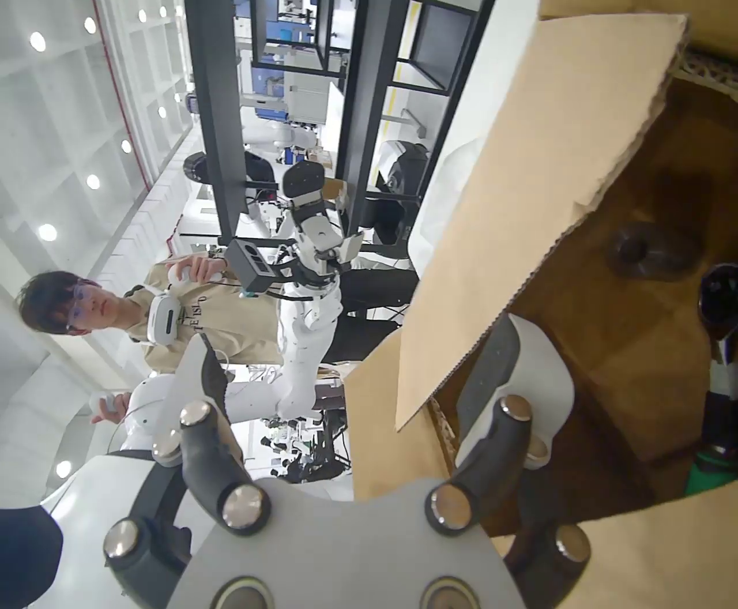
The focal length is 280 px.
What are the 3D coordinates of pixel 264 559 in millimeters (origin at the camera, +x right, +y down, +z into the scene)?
(-20, 57, 63)

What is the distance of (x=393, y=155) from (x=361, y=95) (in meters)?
0.914

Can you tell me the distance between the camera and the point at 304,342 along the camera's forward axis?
0.556 metres

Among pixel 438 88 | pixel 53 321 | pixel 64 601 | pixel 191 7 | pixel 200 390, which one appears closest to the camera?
pixel 200 390

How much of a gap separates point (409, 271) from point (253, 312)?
623mm

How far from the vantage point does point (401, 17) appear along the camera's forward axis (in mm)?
466

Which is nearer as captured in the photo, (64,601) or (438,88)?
(64,601)

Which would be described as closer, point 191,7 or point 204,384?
point 204,384

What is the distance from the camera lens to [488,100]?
38.8 cm

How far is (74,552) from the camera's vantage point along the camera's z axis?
12.92 inches

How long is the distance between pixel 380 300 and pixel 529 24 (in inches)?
35.62

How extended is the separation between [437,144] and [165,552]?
3.932ft

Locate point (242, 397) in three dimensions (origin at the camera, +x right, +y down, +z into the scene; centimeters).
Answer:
(-25.1, 20.5, 63.5)

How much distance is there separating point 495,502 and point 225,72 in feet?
2.912

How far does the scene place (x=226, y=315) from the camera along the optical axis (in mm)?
925

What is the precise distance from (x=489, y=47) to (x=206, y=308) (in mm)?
960

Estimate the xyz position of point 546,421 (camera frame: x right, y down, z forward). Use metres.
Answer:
(0.054, 0.032, 0.077)

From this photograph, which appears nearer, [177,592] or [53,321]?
[177,592]

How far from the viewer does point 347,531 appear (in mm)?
65

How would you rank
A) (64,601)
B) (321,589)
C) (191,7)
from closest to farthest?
(321,589)
(64,601)
(191,7)

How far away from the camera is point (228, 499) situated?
2.54 inches

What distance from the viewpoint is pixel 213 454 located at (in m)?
0.075

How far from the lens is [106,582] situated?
306 mm
